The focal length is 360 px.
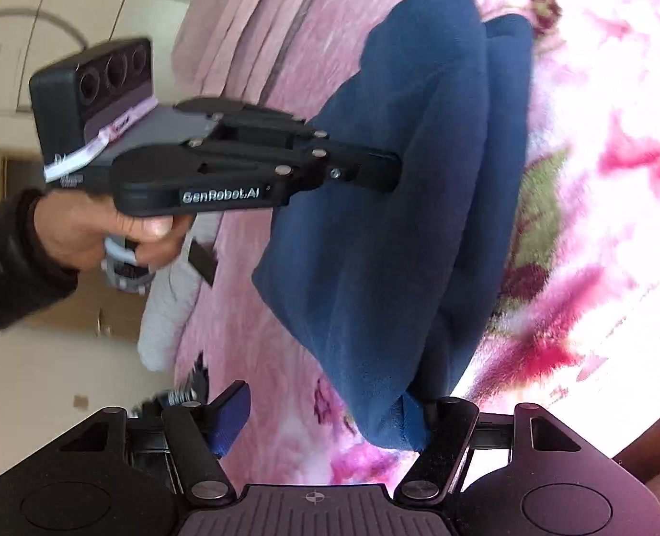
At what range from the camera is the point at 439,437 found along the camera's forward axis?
2.87 inches

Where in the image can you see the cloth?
[411,208]

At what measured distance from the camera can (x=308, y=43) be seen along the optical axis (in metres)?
0.548

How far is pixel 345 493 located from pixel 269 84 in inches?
30.48

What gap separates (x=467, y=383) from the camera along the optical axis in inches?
6.63

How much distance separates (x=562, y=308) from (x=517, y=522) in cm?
11.3

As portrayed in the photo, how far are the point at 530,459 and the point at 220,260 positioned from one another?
34.71 inches

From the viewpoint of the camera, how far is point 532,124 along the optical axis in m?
0.156

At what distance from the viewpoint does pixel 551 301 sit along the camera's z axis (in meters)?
0.135

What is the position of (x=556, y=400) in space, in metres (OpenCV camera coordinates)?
(0.096, 0.053, 0.121)

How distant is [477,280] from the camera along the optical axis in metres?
0.155

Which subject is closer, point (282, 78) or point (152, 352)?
point (282, 78)

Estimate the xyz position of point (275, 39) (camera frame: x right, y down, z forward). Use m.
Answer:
(-0.106, -0.467, 0.615)

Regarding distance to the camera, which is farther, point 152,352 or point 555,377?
point 152,352

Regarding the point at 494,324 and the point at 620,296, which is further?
the point at 494,324

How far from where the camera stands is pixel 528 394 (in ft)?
0.442

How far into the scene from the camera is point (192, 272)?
929 mm

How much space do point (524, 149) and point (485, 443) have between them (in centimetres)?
13.8
